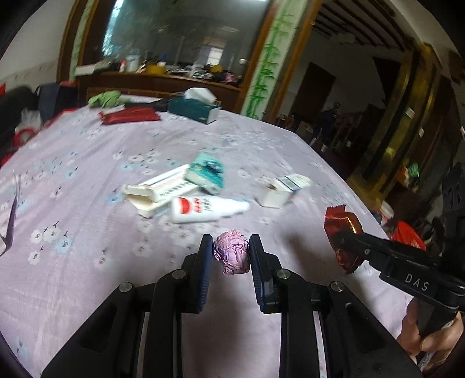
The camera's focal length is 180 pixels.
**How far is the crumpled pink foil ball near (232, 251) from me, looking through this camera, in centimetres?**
10.6 centimetres.

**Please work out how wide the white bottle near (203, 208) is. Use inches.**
1.2 inches.

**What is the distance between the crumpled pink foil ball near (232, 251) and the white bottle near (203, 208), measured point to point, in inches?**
3.8 inches.

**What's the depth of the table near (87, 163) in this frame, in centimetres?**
22.0 centimetres.

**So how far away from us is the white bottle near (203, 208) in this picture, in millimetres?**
195 millimetres.

